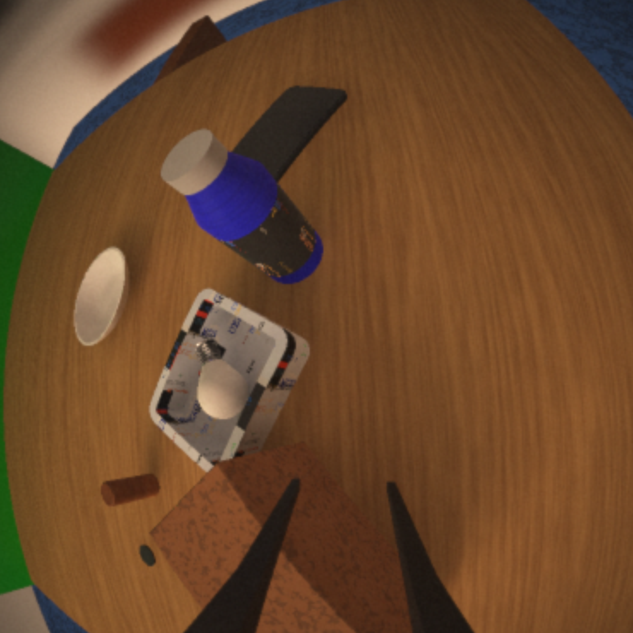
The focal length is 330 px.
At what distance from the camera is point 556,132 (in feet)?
0.62

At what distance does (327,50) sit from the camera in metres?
0.31

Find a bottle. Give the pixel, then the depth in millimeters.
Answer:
(243, 207), 152 millimeters

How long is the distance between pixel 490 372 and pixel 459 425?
0.119 feet

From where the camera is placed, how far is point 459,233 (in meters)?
0.20

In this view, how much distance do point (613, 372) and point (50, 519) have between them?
67.4cm

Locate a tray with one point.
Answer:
(242, 354)

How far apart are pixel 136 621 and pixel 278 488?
0.34 m

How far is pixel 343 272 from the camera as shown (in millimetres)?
221

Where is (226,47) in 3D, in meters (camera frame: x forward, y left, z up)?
(0.418, 0.165, 0.462)

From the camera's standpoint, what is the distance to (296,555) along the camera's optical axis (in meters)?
0.10

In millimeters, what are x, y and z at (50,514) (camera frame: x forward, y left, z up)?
(315, 418, -263)

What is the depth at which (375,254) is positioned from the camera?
0.708 feet

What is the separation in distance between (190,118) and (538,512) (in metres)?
0.53

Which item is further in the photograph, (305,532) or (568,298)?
(568,298)

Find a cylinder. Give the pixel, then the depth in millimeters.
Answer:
[129,490], 207 millimeters

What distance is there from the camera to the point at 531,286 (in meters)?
0.17

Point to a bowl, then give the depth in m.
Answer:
(101, 296), 0.325 m

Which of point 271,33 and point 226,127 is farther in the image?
point 271,33

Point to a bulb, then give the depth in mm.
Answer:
(219, 384), 194 mm

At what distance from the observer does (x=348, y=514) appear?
0.16m

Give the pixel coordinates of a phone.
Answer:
(289, 127)

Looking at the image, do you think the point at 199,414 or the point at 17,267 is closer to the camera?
the point at 199,414
